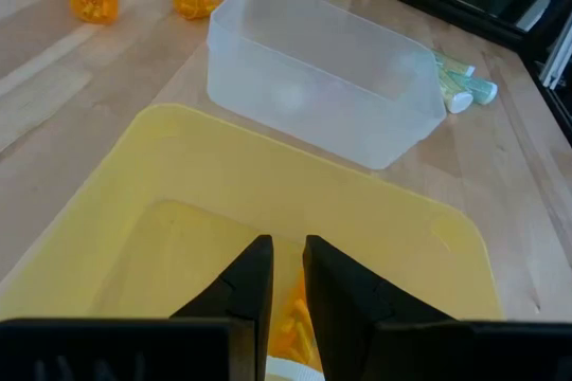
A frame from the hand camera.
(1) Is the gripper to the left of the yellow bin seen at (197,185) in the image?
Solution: Nope
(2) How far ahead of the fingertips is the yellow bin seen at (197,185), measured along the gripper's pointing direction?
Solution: 105 millimetres
